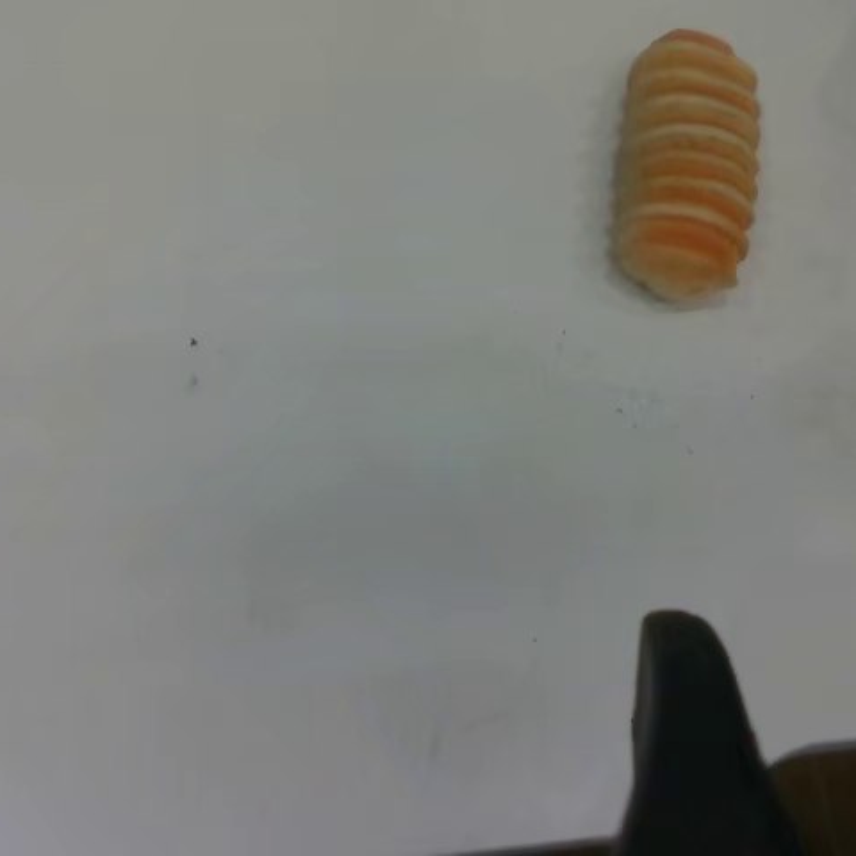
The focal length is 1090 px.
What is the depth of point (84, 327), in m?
0.501
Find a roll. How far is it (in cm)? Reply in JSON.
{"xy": [687, 164], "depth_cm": 49.4}
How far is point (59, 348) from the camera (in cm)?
49.6
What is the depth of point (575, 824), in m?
0.412
